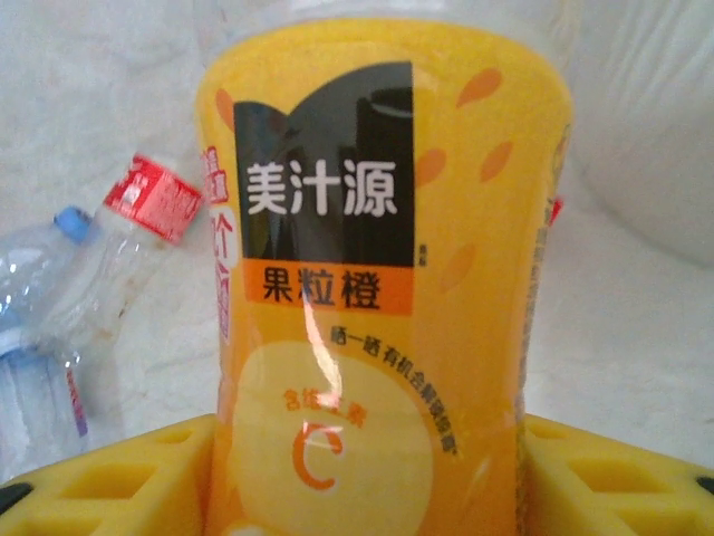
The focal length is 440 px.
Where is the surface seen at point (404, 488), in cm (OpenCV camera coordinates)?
(0.6, 2.6, 5.1)

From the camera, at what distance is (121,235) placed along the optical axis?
0.33 metres

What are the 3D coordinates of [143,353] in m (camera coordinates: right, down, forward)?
(-0.166, 0.067, 0.347)

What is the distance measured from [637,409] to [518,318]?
268mm

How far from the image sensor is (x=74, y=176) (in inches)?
16.43

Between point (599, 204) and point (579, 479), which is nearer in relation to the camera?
point (579, 479)

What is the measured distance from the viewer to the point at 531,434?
0.251ft

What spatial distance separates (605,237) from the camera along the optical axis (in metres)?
0.30

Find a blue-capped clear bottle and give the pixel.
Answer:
[50, 279]

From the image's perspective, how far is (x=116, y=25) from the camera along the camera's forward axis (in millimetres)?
470

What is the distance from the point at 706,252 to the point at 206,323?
1.122 feet

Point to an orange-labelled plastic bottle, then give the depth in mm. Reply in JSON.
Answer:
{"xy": [379, 279], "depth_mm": 51}

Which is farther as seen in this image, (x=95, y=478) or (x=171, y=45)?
(x=171, y=45)

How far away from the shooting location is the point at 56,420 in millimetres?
310

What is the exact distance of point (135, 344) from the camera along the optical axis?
351mm

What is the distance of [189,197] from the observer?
0.34 metres

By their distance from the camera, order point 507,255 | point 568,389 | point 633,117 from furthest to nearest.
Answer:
point 568,389
point 633,117
point 507,255

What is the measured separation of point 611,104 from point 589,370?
0.523ft

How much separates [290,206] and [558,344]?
0.908 ft
